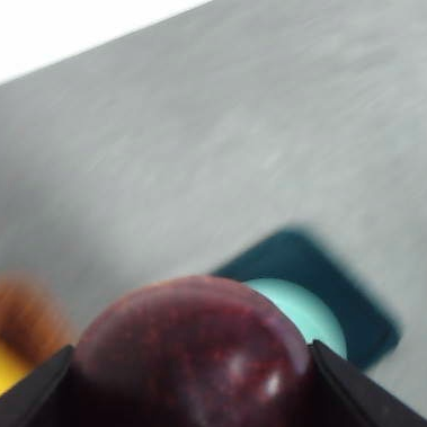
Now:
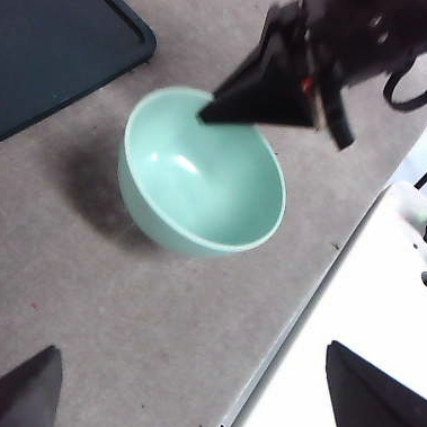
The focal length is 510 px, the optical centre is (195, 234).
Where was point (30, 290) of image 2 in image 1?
out of view
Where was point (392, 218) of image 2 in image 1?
out of view
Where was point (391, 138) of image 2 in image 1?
out of view
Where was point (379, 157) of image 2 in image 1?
out of view
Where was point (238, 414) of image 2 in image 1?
out of view
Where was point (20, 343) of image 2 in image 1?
out of view
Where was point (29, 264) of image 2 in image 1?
out of view
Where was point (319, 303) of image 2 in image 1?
out of view
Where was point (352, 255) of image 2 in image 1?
out of view
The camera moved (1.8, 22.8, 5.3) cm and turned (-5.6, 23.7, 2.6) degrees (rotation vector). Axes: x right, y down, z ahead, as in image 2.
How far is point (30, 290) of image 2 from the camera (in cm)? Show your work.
Same point in image 1: out of view, so can't triangulate
Depth by eye ≈ 33.9 cm
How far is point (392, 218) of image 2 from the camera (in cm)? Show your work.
Same point in image 1: out of view, so can't triangulate
Depth by eye ≈ 53.4 cm
